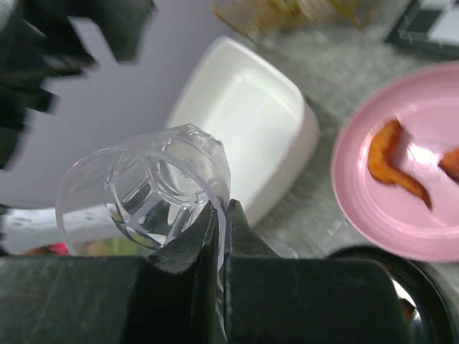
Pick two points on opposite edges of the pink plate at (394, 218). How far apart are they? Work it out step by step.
Real size ~ 19.1 cm
Edge pixels: (395, 81), (395, 253)
Apparent size = 253 - 81 = 172 px
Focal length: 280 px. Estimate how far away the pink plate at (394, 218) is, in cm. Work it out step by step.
Distance = focal length * real size / apparent size = 280 * 19.1 / 172 = 31.1 cm
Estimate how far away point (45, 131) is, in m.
0.656
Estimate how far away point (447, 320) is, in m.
0.241
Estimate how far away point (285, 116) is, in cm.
48.2
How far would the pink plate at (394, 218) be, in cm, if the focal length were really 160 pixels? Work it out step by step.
Distance = focal length * real size / apparent size = 160 * 19.1 / 172 = 17.8 cm
